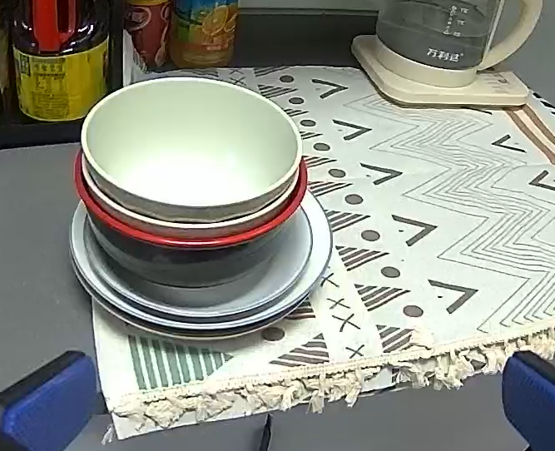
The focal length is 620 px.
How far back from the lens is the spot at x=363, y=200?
Around 590 mm.
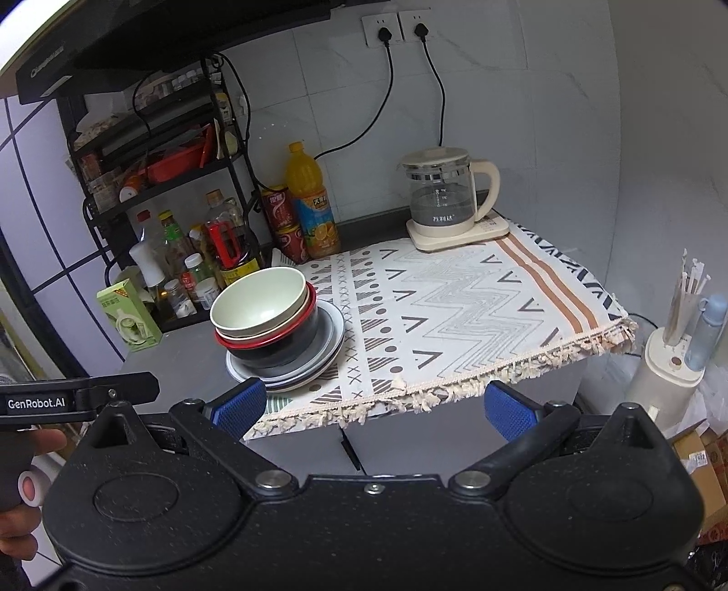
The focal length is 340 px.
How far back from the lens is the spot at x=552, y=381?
Around 516 mm.
